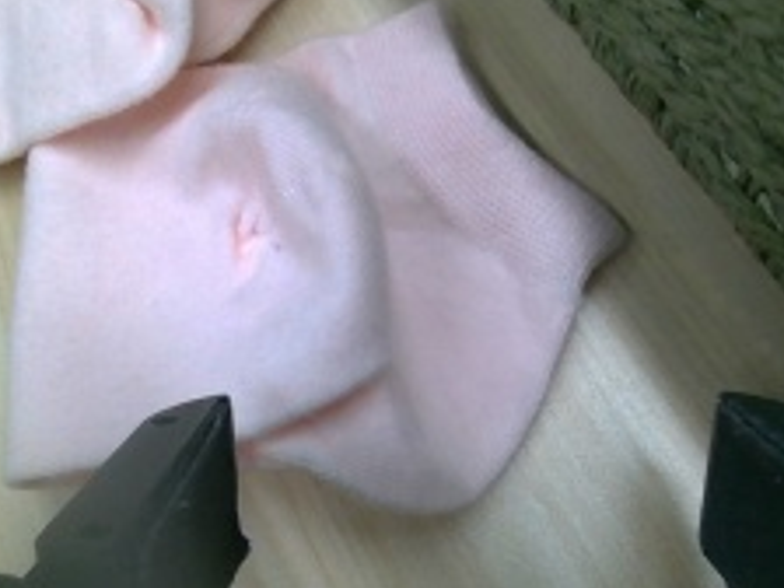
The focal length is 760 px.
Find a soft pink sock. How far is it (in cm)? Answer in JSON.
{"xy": [502, 232], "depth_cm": 13.5}
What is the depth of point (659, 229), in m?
0.133
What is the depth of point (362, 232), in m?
0.130
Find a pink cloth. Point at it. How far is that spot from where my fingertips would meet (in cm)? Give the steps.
Where the fingertips would meet: at (465, 442), depth ≈ 11.2 cm
Pink cloth: at (376, 351), depth ≈ 12.5 cm
Ahead = object depth − fingertip depth = 12.5 − 11.2 = 1.3 cm
Right of the fingertips ≈ -1.3 cm
Down from the fingertips ≈ -1.4 cm
Straight-line distance = √(ahead² + right² + down²) = √(1.3² + (-1.3)² + (-1.4)²) = 2.3 cm
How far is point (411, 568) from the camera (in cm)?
12.3
